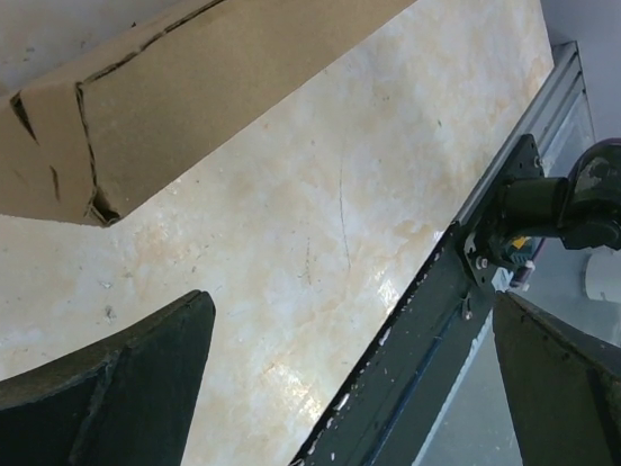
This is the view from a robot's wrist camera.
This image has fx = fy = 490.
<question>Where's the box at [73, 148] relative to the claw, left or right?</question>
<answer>Left for the box at [73, 148].</answer>
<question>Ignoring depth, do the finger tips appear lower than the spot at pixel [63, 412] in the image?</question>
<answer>No.</answer>
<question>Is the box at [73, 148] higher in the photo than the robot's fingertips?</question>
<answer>Yes.</answer>
